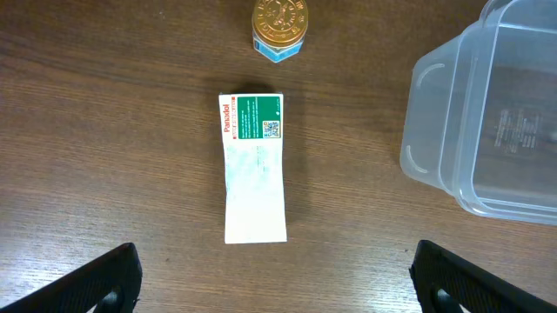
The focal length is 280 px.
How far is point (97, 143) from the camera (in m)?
0.24
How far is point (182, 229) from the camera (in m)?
0.26
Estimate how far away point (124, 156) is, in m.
0.25
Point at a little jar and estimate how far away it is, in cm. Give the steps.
Pixel: (278, 25)
Endpoints: (252, 31), (305, 31)
Size in pixels = 305 - 252 = 53 px
True size ≈ 3.8 cm
Depth = focal length × true size / size in pixels = 280 × 3.8 / 53 = 20.1 cm
